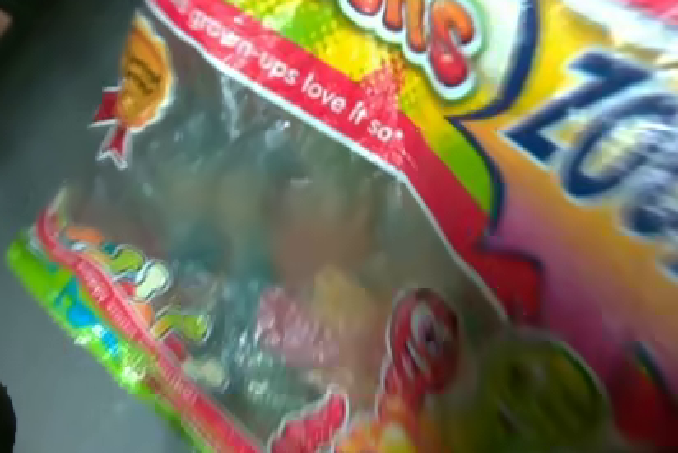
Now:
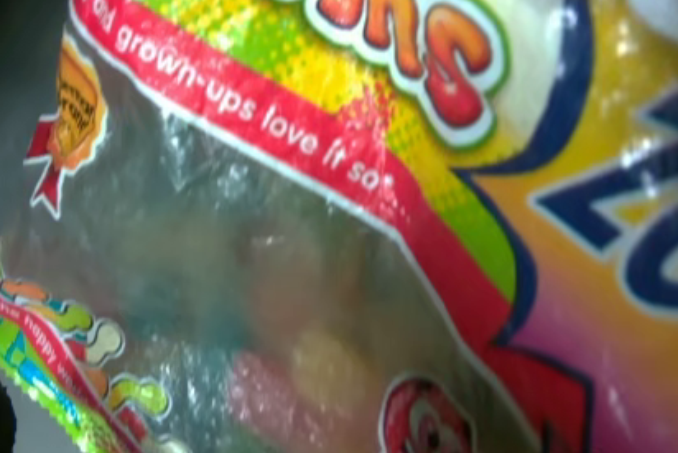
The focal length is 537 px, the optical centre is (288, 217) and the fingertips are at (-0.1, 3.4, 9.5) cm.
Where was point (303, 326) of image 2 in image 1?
[325, 259]
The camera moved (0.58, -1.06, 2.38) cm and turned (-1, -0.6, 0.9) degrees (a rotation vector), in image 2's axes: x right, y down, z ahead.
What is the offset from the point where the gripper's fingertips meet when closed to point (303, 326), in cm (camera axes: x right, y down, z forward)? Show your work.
In image 1: (325, 259)
Lens distortion: small
Corrected for the turn = (325, 259) rotated by (1, 0.6, -0.9) degrees = (331, 249)
Disparity in y = 249 - 326 = -77 px
Pixels from centre = 249 - 217 = 32 px
Depth = (focal length * move down - pixels from centre * move ahead) / disparity = (537 * (-1.06) - 32 * 2.38) / (-77) = (-569.22 - 76.16) / (-77) = -645.38 / (-77) = 8.4 cm
Right of the camera = (x - centre x) * depth / focal length = (303 - 288) * 8.4 / 537 = 0.2 cm
Down from the camera = (y - centre y) * depth / focal length = (326 - 217) * 8.4 / 537 = 1.7 cm
From the fingertips = (right, down, depth) - fingertips = (0.2, 1.7, 8.4) - (-0.1, 3.4, 9.5) = (0.3, -1.7, -1.1) cm
Between the fingers? no
